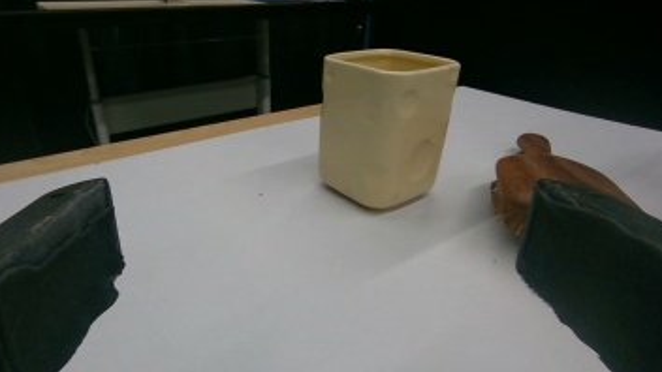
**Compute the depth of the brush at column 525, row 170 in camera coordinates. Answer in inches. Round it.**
12 inches.

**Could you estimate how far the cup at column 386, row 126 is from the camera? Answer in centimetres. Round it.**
29 centimetres.

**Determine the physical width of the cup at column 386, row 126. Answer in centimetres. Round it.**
10 centimetres.

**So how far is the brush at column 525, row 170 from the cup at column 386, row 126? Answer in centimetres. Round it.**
11 centimetres.

